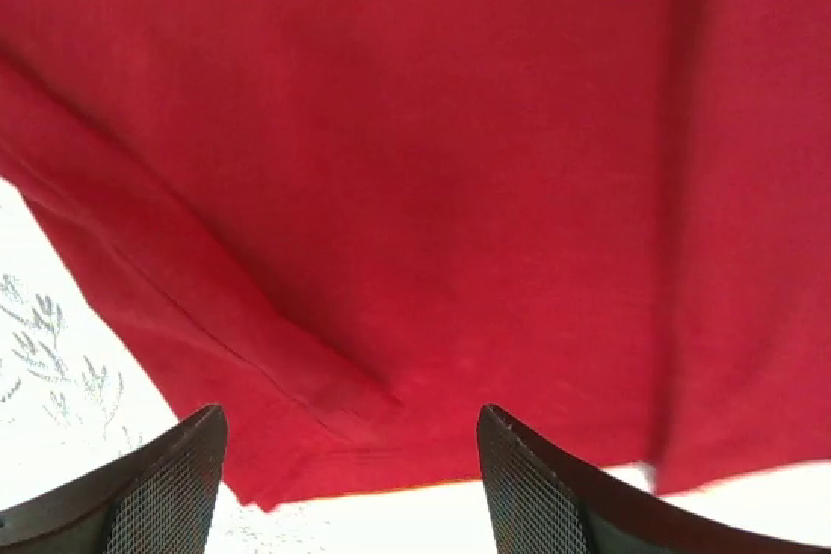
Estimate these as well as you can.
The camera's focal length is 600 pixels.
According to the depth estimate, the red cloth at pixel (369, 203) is 180 mm from the camera.
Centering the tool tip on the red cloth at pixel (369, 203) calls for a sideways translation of 6 mm to the right.
